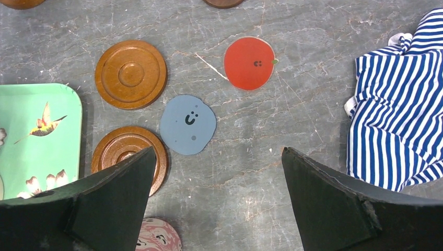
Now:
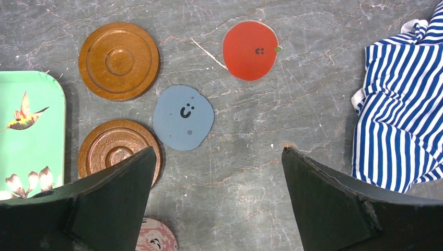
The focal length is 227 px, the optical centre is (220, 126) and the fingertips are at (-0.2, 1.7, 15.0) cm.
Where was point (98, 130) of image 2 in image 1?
[110, 136]
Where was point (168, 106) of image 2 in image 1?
[174, 114]
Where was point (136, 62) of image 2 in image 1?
[146, 75]
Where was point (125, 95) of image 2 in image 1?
[135, 104]
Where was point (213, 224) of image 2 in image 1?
[216, 225]
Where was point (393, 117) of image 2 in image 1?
[383, 122]
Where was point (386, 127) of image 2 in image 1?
[376, 131]
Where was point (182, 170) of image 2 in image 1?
[186, 173]
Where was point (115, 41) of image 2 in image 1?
[128, 56]
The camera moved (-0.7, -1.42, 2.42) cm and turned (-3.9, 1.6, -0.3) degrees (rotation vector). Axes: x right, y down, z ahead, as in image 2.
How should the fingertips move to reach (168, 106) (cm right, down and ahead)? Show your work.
Match in image 1: (174, 114)
Lens distortion: small
With the camera's turn undone = (174, 114) rotated by (3.9, -1.6, 0.3) degrees = (167, 98)
Parallax in y = 98 - 106 = -8 px, too small to triangulate
Depth ≈ 30.9 cm
Right of the camera = (x - centre x) × depth / focal length = (168 - 220) × 30.9 / 227 = -7.1 cm
Down from the camera = (y - centre y) × depth / focal length = (106 - 126) × 30.9 / 227 = -2.7 cm
Offset = (right, down, depth) - fingertips = (-7.1, -2.7, 30.9) - (-0.2, 1.7, 15.0) = (-6.9, -4.4, 15.9) cm
Between the fingers? no
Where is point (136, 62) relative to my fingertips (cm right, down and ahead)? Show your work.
Match in image 1: (146, 75)
Lens distortion: small
With the camera's turn undone = (146, 75) rotated by (3.9, -1.6, 0.3) degrees = (138, 57)
Parallax in y = 57 - 62 = -5 px, too small to triangulate
Depth ≈ 30.8 cm
Right of the camera = (x - centre x) × depth / focal length = (136 - 220) × 30.8 / 227 = -11.4 cm
Down from the camera = (y - centre y) × depth / focal length = (62 - 126) × 30.8 / 227 = -8.7 cm
Offset = (right, down, depth) - fingertips = (-11.4, -8.7, 30.8) - (-0.2, 1.7, 15.0) = (-11.2, -10.4, 15.8) cm
Between the fingers? no
